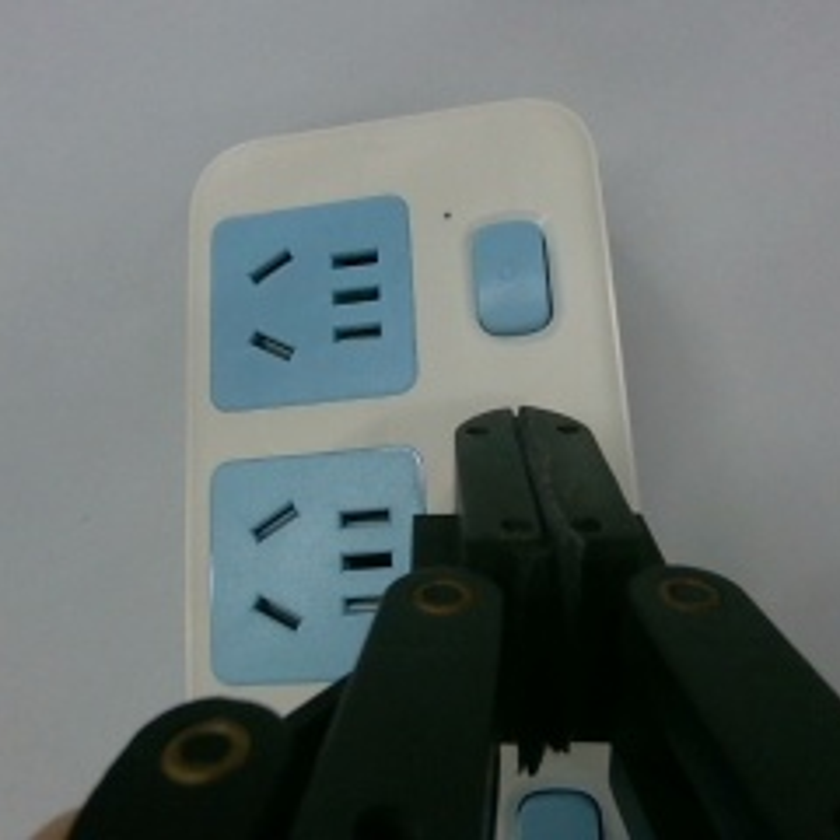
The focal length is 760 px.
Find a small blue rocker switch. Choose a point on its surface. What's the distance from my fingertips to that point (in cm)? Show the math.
Where the fingertips would meet: at (523, 464), depth ≈ 11.2 cm
Small blue rocker switch: at (509, 278), depth ≈ 11.8 cm
Forward = object depth - fingertip depth = 11.8 - 11.2 = 0.6 cm
Right of the fingertips ≈ -0.2 cm
Down from the fingertips ≈ -2.9 cm
Distance = √(forward² + right² + down²) = √(0.6² + (-0.2)² + (-2.9)²) = 3.0 cm
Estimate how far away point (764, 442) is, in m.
0.137
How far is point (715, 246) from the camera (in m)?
0.146
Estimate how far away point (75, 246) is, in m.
0.168
